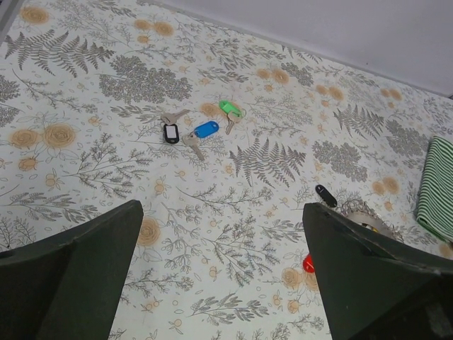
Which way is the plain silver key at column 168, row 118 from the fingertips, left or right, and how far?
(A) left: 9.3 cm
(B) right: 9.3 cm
A

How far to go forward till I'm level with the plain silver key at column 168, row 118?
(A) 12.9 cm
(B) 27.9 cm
B

